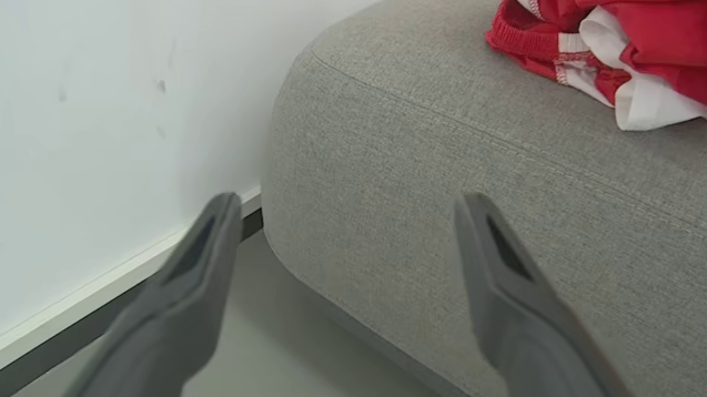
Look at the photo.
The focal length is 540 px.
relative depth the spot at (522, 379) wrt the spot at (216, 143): -50 cm
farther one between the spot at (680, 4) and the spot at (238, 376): the spot at (238, 376)
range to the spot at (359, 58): 42 cm
